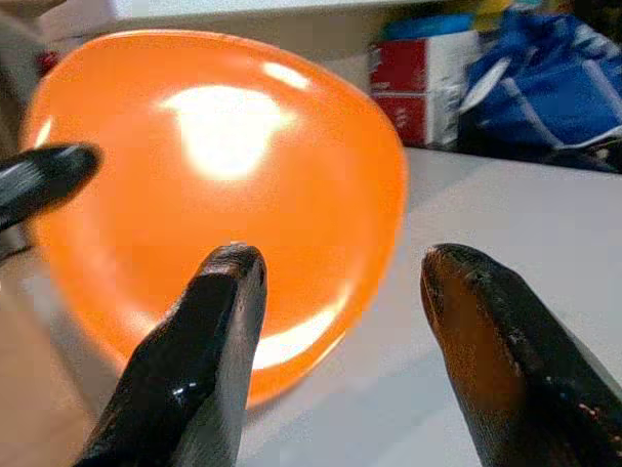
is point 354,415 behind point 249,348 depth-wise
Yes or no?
yes
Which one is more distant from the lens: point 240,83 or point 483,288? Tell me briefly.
Point 240,83.
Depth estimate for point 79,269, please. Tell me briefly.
Approximately 22.2 centimetres.
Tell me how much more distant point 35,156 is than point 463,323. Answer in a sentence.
My estimate is 12.5 centimetres.
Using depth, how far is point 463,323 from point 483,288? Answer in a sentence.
That's roughly 1.0 centimetres.
